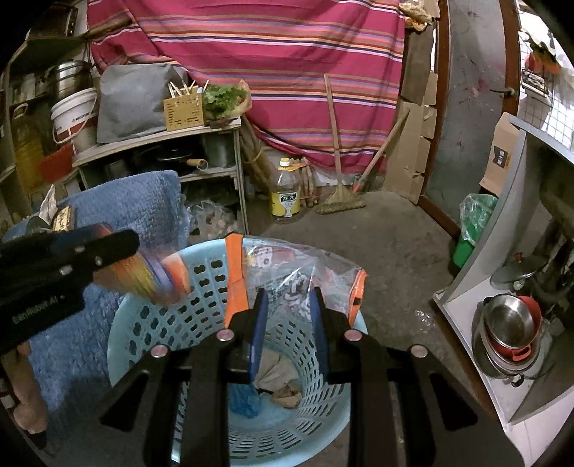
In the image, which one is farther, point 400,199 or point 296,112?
point 400,199

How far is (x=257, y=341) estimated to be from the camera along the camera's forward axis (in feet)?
0.267

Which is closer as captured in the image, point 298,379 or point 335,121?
point 298,379

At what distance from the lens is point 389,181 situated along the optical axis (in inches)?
57.81

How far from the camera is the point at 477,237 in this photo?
0.583 meters

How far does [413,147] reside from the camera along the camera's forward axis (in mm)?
1247

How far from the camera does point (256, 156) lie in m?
1.055

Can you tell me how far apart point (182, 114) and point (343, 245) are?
0.918m

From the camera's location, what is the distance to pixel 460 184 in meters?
0.990

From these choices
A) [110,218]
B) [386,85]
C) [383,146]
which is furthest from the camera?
[383,146]

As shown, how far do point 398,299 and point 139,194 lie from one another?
931 millimetres

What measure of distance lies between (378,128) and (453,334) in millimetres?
1246

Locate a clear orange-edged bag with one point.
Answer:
[283,273]

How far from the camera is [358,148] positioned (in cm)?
129.1

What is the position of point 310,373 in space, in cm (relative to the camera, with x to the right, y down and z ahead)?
(3.4, 20.9, 28.9)

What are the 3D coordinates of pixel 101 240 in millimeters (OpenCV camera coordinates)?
(-109, 3, 95)

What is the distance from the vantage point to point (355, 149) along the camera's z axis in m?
1.286

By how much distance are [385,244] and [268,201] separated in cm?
68.2
